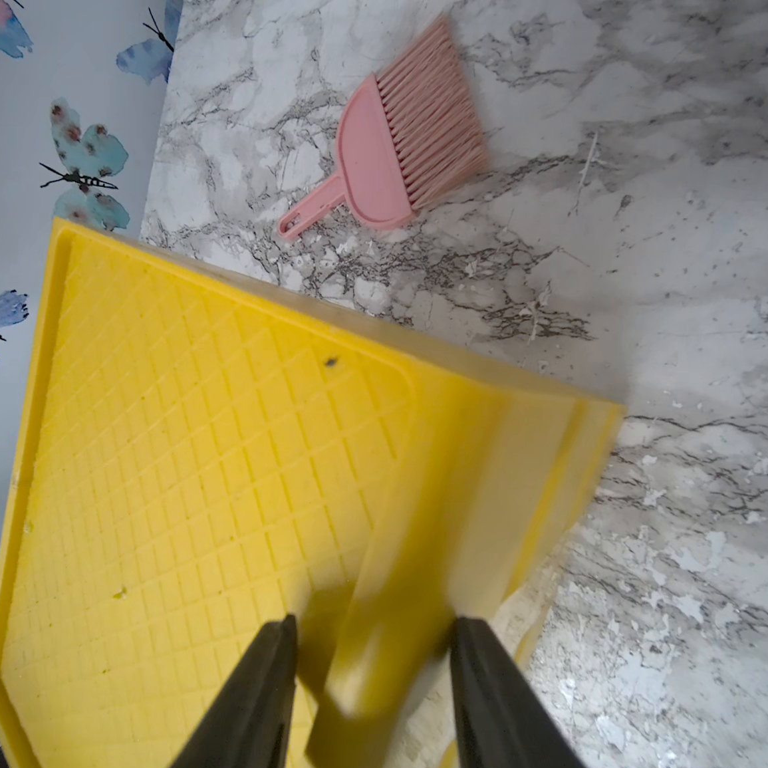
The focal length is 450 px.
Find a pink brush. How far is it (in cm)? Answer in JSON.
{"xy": [409, 137], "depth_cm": 33.3}
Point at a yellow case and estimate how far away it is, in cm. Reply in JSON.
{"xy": [272, 455], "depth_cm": 10.4}
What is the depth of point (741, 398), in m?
0.226
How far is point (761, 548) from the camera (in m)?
0.220
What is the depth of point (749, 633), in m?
0.221
